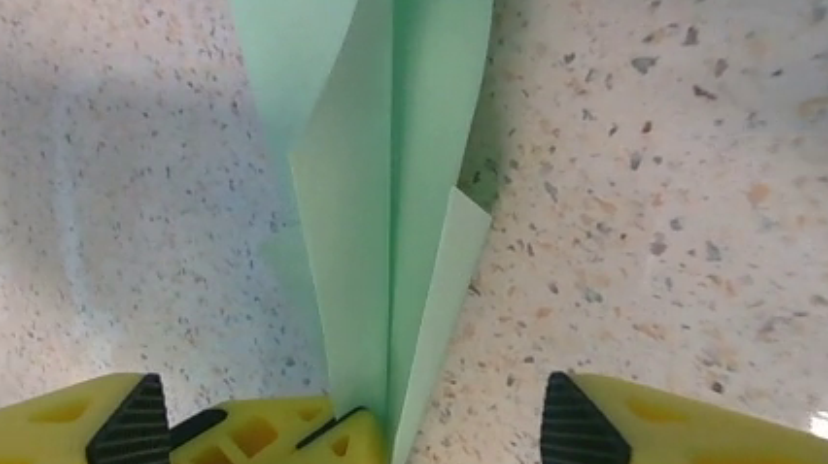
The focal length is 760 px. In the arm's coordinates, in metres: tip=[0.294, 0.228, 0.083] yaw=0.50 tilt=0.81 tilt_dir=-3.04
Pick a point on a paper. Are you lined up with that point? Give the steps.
Paper: pixel (391, 99)
Going straight down, the gripper lands at: (629, 253)
Error right in the image ~ -0.060 m
Error up in the image ~ 0.026 m
Image right, in the arm's axes = (cos(yaw), sin(yaw)) = (cos(0.50), sin(0.50)) = (0.878, 0.479)
Image up, in the arm's axes = (-sin(yaw), cos(yaw)) = (-0.479, 0.878)
Move = error right * image right + error up * image up = -0.060 * (0.878, 0.479) + 0.026 * (-0.479, 0.878) = (-0.065, -0.006) m
New position = tip + move = (0.294, 0.228) + (-0.065, -0.006) = (0.229, 0.222) m
Length of the move = sqrt((-0.065)**2 + (-0.006)**2) = 0.065 m
Lined up (within 0.02 m)? 0.065 >= 0.02, so no
